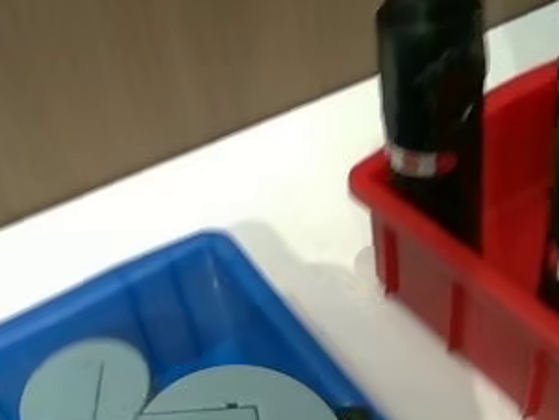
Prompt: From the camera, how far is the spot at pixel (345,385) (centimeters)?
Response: 26.1 cm

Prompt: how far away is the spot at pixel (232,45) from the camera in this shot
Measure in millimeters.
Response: 481 mm

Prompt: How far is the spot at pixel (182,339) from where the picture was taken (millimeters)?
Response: 349 mm

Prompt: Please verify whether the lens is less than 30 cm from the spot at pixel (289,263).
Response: no

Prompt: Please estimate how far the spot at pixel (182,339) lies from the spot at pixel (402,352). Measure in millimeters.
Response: 107 mm

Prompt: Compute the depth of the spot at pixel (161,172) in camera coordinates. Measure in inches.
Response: 19.6 in

